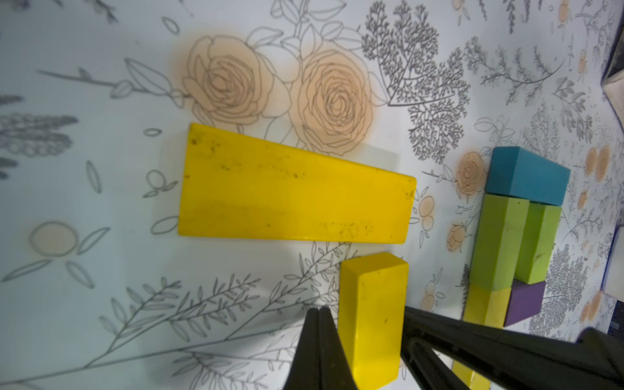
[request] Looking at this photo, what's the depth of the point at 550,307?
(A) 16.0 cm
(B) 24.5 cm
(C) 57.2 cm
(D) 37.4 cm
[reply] B
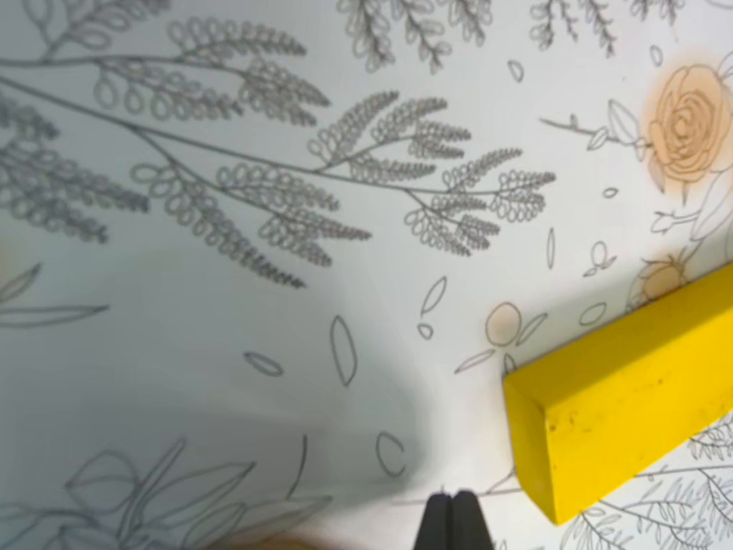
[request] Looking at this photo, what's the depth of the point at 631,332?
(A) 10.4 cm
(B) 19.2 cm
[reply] A
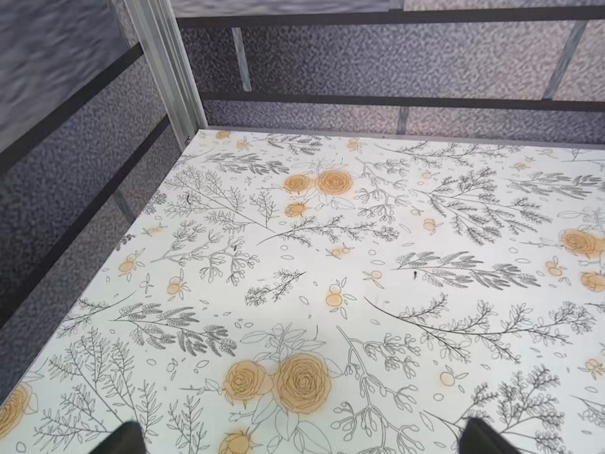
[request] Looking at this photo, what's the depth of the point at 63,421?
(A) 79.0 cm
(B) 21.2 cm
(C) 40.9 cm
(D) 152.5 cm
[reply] B
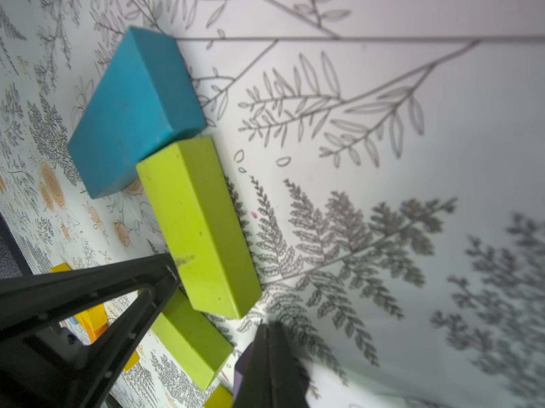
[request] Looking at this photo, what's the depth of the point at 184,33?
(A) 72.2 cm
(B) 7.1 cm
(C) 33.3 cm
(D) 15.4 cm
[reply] B
